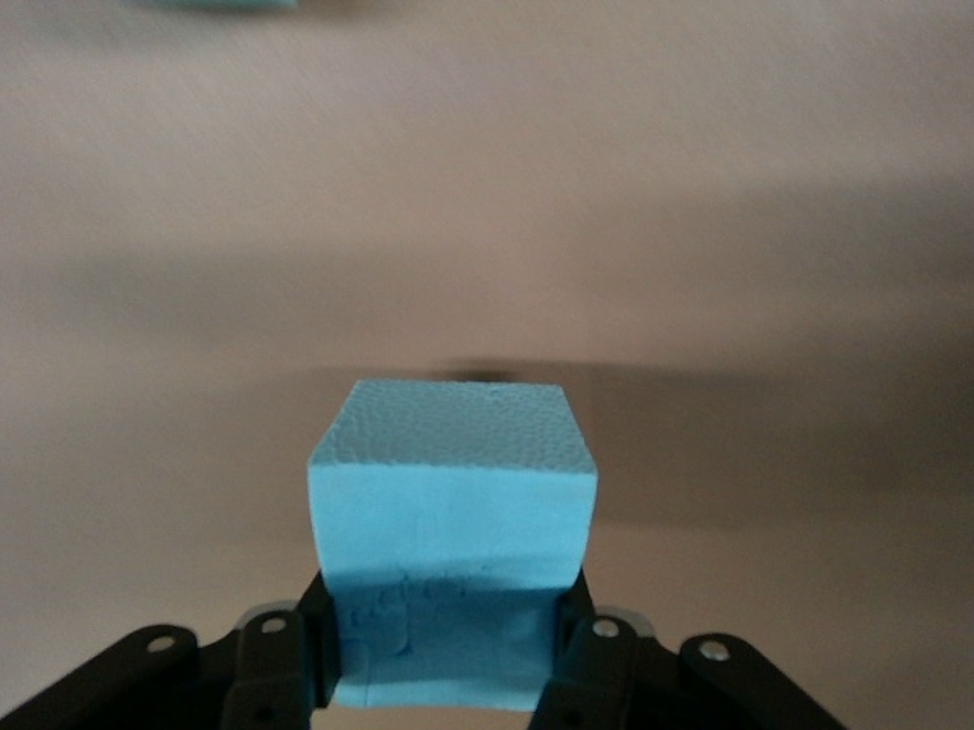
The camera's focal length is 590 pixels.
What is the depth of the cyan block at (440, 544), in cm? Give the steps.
Actual size ≈ 5.6 cm
Opposite edges: (315, 541), (582, 548)
Size in pixels = √((582 − 315)² + (548 − 541)²) = 267 px
Depth = focal length × actual size / size in pixels = 590 × 5.6 / 267 = 12.4 cm
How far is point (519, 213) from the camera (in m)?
0.189
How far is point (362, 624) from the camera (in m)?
0.127
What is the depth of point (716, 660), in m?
0.104
